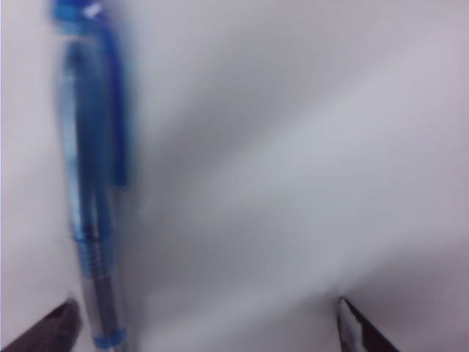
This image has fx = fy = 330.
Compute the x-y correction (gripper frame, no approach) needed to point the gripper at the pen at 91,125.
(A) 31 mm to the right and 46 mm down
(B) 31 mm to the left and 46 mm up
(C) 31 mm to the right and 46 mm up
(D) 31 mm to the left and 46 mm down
(B) 31 mm to the left and 46 mm up
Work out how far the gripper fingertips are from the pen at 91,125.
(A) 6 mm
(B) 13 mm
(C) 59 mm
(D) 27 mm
(C) 59 mm
